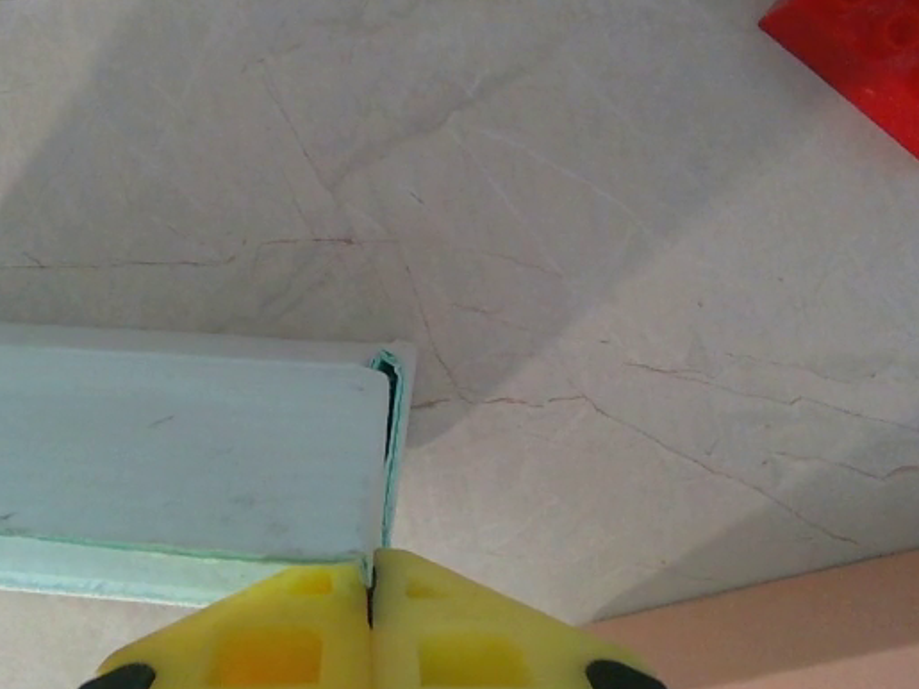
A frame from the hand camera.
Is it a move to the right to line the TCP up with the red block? yes
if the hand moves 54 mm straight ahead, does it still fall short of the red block yes
